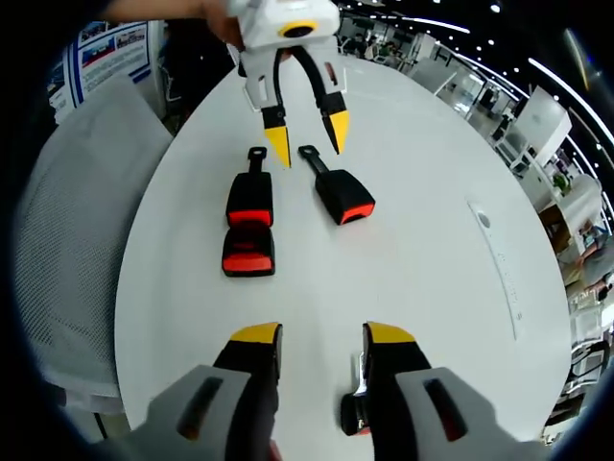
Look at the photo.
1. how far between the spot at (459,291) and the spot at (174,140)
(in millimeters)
Straight-line distance, the spot at (459,291) to the spot at (174,140): 536 mm.
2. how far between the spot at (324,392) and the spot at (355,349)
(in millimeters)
Straight-line distance, the spot at (324,392) to the spot at (355,349): 52 mm.
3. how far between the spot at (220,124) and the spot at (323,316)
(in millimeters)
Straight-line distance, the spot at (220,124) to the spot at (323,316): 385 mm.
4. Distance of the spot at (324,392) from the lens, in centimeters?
The depth of the spot at (324,392) is 14.3 cm.
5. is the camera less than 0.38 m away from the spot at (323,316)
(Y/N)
Y
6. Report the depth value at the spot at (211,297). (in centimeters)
In camera coordinates, the spot at (211,297) has a depth of 17.4 cm.
